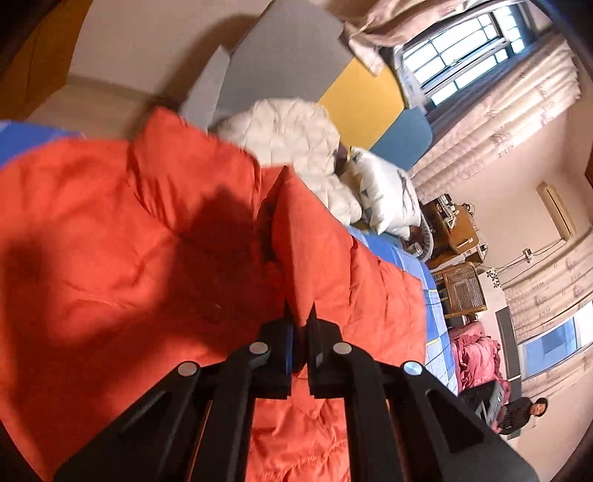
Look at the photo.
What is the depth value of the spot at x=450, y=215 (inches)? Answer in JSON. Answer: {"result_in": 69.1}
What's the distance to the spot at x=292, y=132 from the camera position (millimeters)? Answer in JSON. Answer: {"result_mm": 652}
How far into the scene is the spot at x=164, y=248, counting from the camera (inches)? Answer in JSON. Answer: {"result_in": 6.3}
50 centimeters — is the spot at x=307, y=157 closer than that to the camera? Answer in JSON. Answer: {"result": false}
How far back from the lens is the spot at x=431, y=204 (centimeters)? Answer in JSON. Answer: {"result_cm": 168.0}
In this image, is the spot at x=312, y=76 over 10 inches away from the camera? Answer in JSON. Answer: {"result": true}
